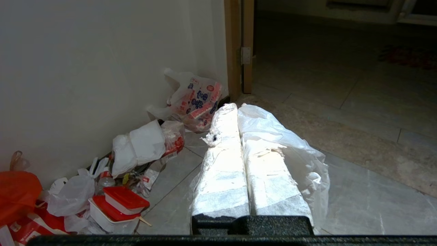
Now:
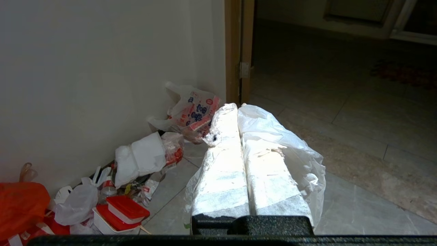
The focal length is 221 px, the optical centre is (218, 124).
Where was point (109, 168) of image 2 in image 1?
[106, 159]
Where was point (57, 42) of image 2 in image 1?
[44, 19]
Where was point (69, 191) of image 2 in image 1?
[64, 182]
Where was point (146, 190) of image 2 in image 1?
[146, 180]
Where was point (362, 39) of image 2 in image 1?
[367, 26]
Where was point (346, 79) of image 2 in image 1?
[352, 65]
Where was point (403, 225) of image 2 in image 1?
[424, 210]
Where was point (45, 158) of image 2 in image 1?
[37, 147]
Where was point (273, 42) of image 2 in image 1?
[275, 32]
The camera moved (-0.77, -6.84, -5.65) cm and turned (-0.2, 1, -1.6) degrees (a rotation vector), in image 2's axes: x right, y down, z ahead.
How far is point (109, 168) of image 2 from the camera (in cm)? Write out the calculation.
Match in image 1: (106, 159)
Lens distortion: small
With the camera's turn undone = (106, 159) rotated by (0.2, -1, 1.6) degrees = (100, 155)
Parallax in y = 155 - 168 = -13 px
Pixels from centre = 155 - 124 = 31 px
Depth = (focal length * move down - pixels from centre * move ahead) / parallax = (221 * (-6.84) - 31 * (-5.65)) / (-13) = (-1511.64 - (-175.15)) / (-13) = -1336.49 / (-13) = 102.8 cm
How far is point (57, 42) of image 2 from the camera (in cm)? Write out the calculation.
Match in image 1: (44, 19)
Lens distortion: small
With the camera's turn undone = (44, 19) rotated by (0.2, -1, 1.6) degrees = (40, 12)
Parallax in y = 12 - 42 = -30 px
Pixels from centre = 12 - 124 = -112 px
Depth = (focal length * move down - pixels from centre * move ahead) / parallax = (221 * (-6.84) - (-112) * (-5.65)) / (-30) = (-1511.64 - 632.8) / (-30) = -2144.44 / (-30) = 71.5 cm
